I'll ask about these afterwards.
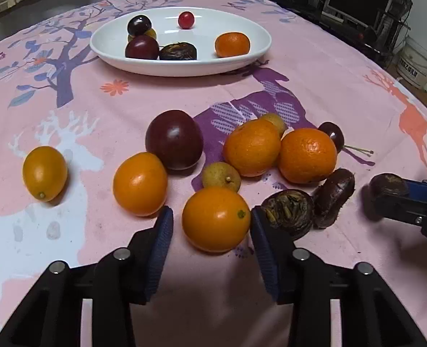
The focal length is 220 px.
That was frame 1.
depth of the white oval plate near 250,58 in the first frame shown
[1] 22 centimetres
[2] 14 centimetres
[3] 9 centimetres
[1]
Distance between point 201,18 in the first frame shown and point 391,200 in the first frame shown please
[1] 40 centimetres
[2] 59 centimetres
[1]
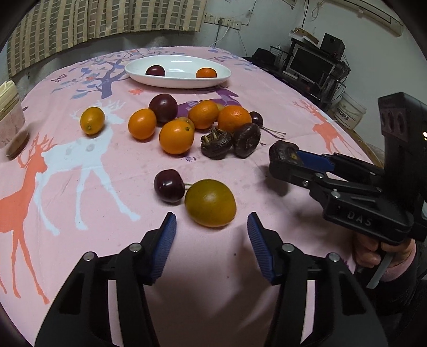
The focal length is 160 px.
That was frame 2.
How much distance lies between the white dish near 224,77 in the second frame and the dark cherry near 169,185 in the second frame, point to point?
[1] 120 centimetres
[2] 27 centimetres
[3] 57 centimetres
[2]
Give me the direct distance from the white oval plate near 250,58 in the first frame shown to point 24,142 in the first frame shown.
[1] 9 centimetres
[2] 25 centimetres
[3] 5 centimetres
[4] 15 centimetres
[2]
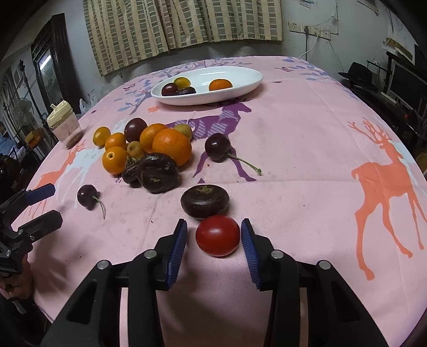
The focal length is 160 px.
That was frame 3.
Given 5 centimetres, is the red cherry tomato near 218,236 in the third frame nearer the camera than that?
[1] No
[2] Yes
[1]
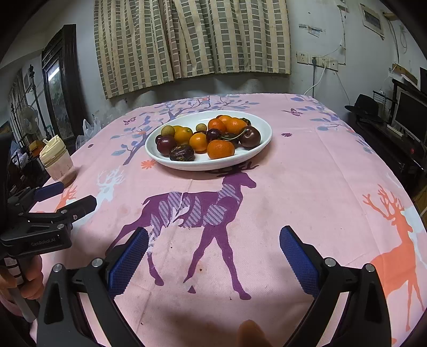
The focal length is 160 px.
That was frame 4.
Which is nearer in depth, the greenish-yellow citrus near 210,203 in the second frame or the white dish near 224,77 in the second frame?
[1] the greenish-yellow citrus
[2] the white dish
[1]
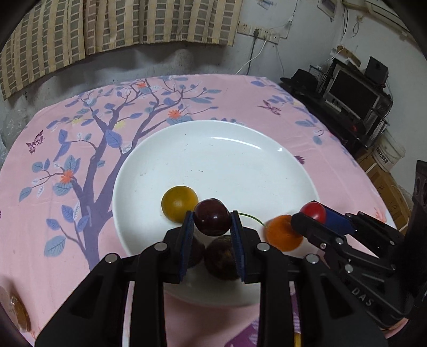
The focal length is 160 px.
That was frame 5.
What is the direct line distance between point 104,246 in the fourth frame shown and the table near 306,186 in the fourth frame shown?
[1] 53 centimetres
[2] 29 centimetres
[2]
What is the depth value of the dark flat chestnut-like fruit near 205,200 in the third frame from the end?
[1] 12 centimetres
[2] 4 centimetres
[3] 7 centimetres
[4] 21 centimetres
[1]
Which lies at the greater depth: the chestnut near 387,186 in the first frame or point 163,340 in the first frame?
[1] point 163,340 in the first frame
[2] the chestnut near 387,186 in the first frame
[2]
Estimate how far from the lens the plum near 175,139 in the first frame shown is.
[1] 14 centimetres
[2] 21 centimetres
[1]
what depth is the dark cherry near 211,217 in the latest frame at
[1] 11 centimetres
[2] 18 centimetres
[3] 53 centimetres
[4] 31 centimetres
[1]
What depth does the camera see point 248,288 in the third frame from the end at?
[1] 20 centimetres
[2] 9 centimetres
[2]
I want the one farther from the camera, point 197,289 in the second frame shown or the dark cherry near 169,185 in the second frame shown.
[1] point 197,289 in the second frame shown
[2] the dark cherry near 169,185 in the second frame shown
[2]
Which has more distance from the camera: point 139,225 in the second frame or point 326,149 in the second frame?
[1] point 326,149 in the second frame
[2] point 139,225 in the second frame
[1]
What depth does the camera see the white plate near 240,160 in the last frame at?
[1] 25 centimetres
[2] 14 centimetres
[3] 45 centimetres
[1]
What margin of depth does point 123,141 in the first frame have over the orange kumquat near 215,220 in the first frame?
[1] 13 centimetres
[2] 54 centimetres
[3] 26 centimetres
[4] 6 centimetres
[4]
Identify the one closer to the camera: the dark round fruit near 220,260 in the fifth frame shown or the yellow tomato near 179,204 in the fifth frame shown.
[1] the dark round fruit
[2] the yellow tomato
[1]
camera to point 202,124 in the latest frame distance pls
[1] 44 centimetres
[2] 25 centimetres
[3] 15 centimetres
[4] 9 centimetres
[2]
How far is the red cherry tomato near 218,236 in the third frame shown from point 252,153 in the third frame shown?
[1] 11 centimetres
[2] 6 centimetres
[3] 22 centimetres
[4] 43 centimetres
[1]
